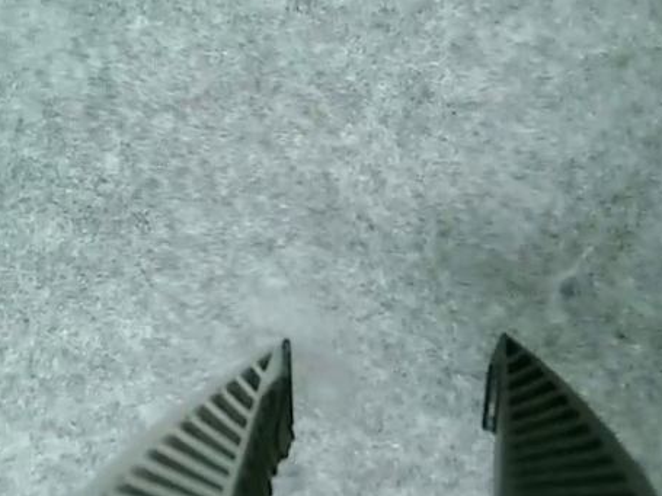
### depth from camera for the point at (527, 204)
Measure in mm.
approximately 186 millimeters

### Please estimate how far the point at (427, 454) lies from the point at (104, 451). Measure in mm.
approximately 94 millimeters

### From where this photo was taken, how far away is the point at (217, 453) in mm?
approximately 95 millimeters

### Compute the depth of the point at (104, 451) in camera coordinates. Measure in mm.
approximately 197 millimeters

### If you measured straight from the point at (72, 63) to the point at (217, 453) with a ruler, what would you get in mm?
approximately 148 millimeters

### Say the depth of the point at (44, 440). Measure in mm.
approximately 199 millimeters

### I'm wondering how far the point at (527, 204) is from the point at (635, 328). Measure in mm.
approximately 47 millimeters

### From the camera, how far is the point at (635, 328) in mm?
approximately 188 millimeters

